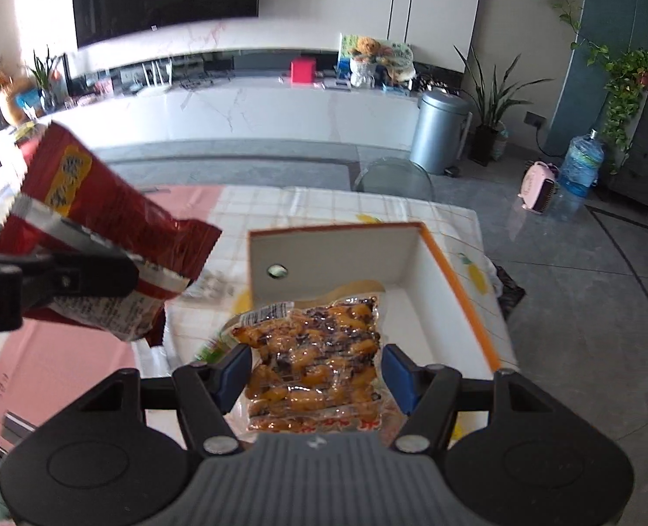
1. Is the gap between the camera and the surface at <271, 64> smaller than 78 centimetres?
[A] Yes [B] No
[B] No
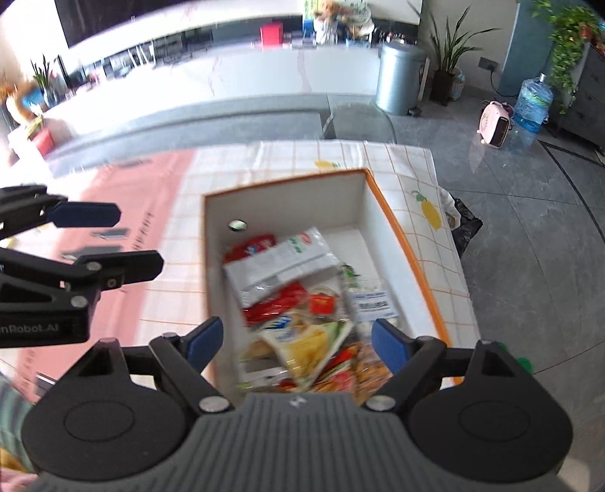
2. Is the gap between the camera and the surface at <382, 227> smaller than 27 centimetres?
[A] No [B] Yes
[A] No
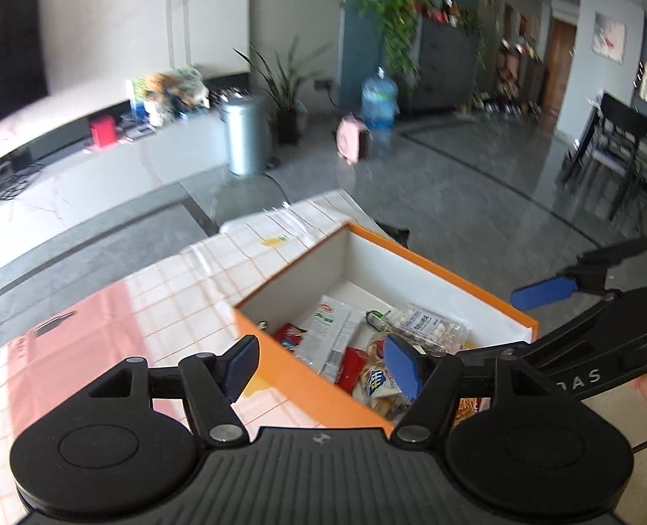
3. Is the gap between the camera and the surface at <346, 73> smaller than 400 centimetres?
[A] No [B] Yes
[B] Yes
